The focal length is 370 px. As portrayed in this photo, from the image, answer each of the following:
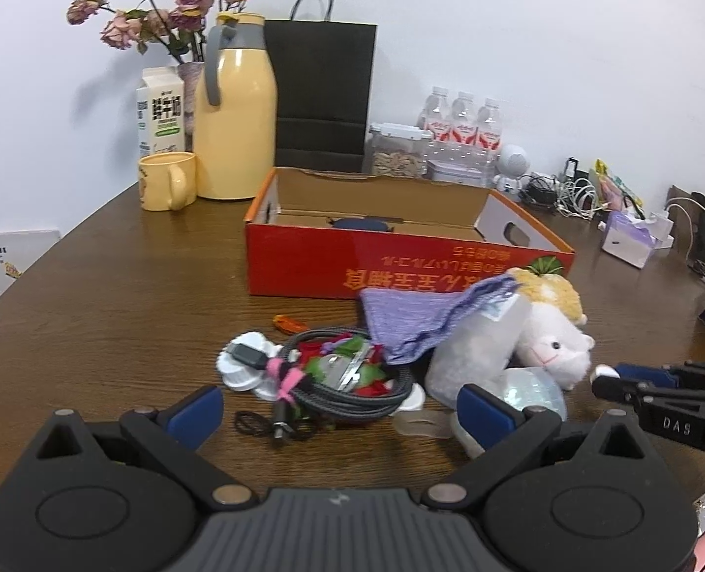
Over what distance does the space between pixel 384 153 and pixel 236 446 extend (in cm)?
60.6

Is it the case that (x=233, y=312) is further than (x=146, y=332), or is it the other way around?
(x=233, y=312)

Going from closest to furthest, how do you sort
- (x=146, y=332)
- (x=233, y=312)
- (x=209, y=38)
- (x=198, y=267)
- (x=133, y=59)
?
(x=146, y=332)
(x=233, y=312)
(x=198, y=267)
(x=209, y=38)
(x=133, y=59)

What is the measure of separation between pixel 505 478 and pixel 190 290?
1.066ft

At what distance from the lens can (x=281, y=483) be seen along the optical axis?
17.7 cm

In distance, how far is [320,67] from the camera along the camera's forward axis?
59.3cm

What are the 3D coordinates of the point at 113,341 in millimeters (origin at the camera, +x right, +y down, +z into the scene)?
(-193, 44, 251)

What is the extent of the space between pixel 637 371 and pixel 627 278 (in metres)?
0.372

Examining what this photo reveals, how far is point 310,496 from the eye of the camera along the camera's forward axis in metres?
0.058

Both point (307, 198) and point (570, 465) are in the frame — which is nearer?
point (570, 465)

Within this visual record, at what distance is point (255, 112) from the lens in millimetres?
509

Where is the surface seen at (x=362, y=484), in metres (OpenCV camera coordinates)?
(0.006, 0.109, 0.182)

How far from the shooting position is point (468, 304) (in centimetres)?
20.4

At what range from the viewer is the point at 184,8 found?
1.382 feet

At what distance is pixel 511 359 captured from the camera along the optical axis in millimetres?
265

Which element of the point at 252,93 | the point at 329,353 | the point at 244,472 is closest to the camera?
the point at 244,472

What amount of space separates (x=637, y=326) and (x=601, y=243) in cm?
31.6

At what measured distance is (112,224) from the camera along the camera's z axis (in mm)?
449

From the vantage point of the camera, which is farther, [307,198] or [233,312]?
[307,198]

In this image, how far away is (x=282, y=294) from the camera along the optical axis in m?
0.327

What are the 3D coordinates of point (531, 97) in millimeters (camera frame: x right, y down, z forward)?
(441, -465, 738)

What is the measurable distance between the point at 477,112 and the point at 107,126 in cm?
86.8

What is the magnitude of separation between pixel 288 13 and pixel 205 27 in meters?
0.210
